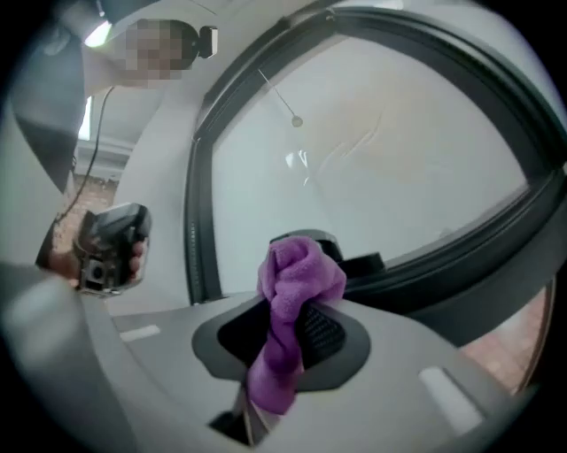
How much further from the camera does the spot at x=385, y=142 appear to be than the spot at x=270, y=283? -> 119mm.
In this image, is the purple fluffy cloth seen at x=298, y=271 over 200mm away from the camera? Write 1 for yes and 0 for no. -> 0
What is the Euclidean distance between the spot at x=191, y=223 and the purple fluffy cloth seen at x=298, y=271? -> 492mm.
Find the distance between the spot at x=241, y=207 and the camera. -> 407mm.
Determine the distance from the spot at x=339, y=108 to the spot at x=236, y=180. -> 388mm.
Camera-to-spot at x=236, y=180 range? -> 444mm.
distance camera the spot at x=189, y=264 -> 393mm.
